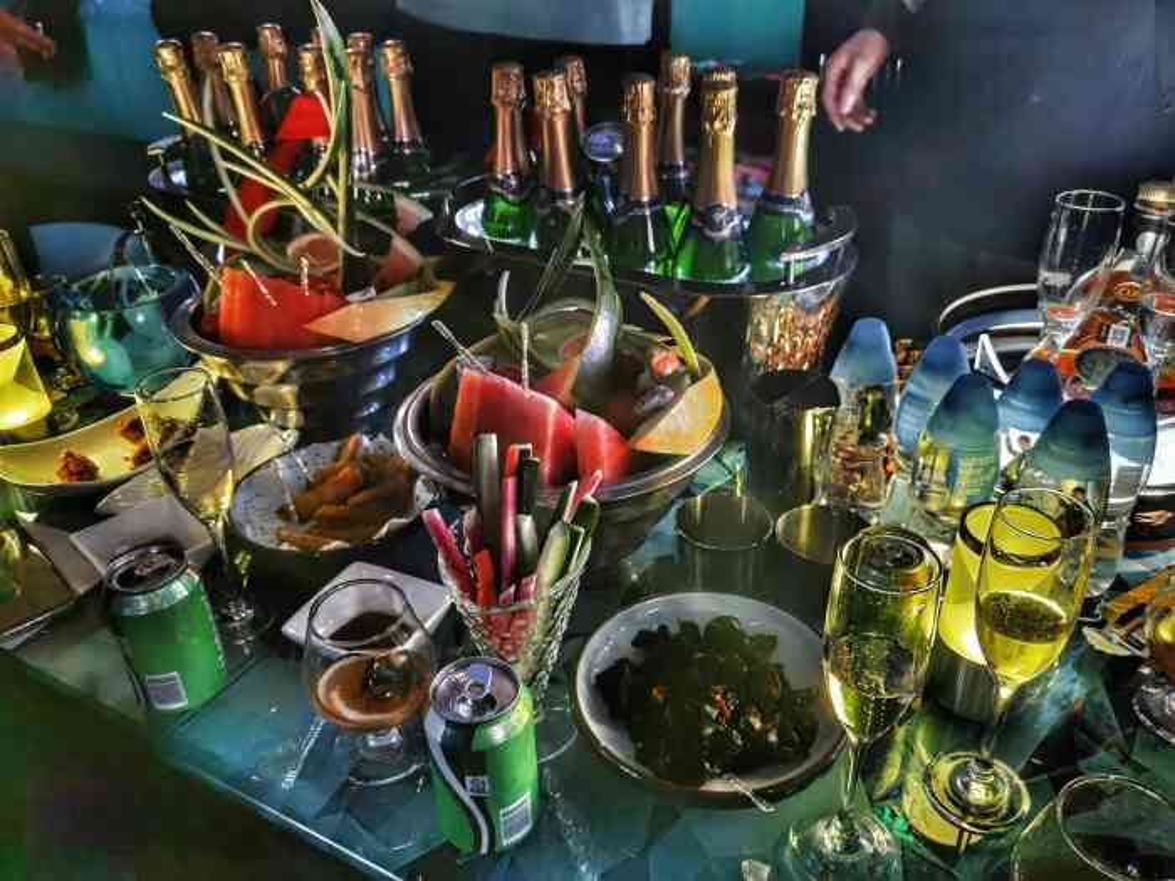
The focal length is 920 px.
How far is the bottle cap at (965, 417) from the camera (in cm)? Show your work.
Endpoints: (966, 373), (966, 453)
Physical size ≈ 6.5 cm
Size in pixels = 453 - 373 = 80 px
Distance from the camera = focal length * physical size / size in pixels = 920 * 6.5 / 80 = 74.8 cm
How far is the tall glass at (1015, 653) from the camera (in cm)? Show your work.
Endpoints: (1054, 490), (960, 848)
Physical size ≈ 22.9 cm
Size in pixels = sqrt((1054 - 960)^2 + (848 - 490)^2) = 370 px
Distance from the camera = focal length * physical size / size in pixels = 920 * 22.9 / 370 = 56.9 cm
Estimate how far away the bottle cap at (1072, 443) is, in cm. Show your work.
Endpoints: (1080, 399), (1080, 484)
Physical size ≈ 6.6 cm
Size in pixels = 484 - 399 = 85 px
Distance from the camera = focal length * physical size / size in pixels = 920 * 6.6 / 85 = 71.4 cm
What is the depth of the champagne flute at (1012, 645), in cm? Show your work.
Endpoints: (1062, 492), (951, 848)
Physical size ≈ 23.1 cm
Size in pixels = sqrt((1062 - 951)^2 + (848 - 492)^2) = 373 px
Distance from the camera = focal length * physical size / size in pixels = 920 * 23.1 / 373 = 57.0 cm
